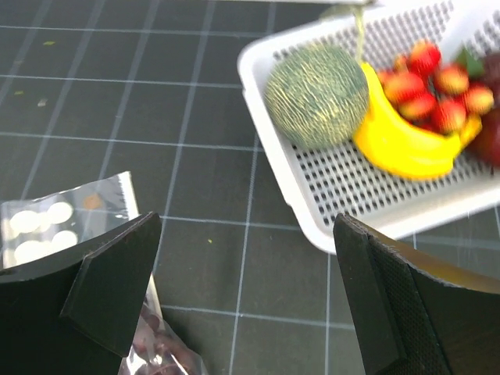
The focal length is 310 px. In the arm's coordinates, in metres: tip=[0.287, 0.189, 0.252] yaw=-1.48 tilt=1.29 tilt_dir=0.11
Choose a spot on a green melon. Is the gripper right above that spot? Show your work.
Green melon: pixel (316, 89)
Going straight down, the gripper lands at: (265, 281)
Error right in the picture ≈ 0.060 m
Error up in the picture ≈ 0.171 m
Picture right, in the arm's axes = (cos(yaw), sin(yaw)) = (cos(-1.48), sin(-1.48)) = (0.091, -0.996)
Picture up, in the arm's axes = (-sin(yaw), cos(yaw)) = (0.996, 0.091)
Move = error right * picture right + error up * picture up = 0.060 * (0.091, -0.996) + 0.171 * (0.996, 0.091) = (0.176, -0.044) m
New position = tip + move = (0.287, 0.189) + (0.176, -0.044) = (0.463, 0.145) m
Length of the move = sqrt(0.176^2 + (-0.044)^2) = 0.181 m
Lined up (within 0.02 m)? 0.181 >= 0.02, so no
